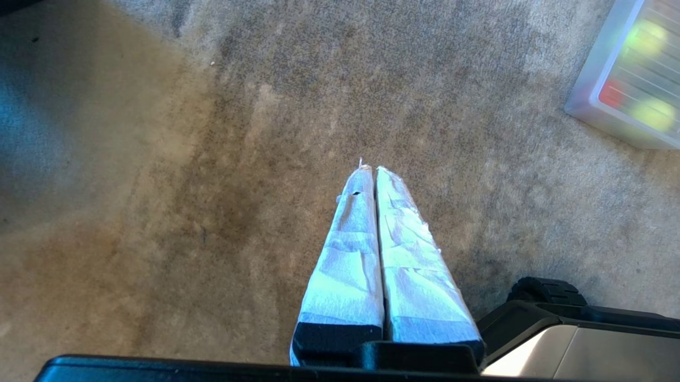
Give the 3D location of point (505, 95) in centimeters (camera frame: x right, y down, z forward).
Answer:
(28.0, -17.0, 57.6)

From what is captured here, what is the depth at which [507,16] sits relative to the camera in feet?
1.883

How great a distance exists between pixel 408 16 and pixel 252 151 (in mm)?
344

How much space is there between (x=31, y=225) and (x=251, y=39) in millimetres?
476

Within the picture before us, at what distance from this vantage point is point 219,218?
1.873ft

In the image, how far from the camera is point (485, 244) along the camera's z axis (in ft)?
1.920

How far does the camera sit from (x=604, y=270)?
0.591 meters

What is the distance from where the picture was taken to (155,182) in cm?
56.7

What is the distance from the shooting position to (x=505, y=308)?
0.406m

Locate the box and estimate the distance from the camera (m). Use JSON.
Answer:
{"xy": [584, 101], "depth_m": 0.521}

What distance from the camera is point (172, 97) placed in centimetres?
56.5

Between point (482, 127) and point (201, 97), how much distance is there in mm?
471

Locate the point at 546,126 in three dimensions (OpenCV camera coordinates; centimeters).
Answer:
(35.2, -12.0, 58.0)

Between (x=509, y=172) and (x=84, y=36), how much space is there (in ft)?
2.428

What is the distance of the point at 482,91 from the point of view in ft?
1.886
